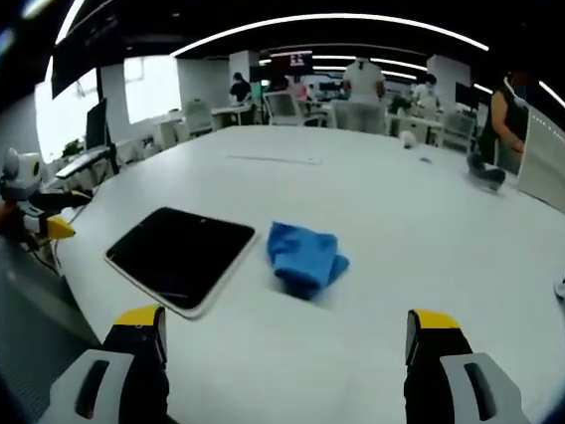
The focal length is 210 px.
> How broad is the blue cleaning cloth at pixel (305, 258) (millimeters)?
roughly 92 mm
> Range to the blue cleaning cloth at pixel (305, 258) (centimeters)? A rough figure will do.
roughly 23 cm
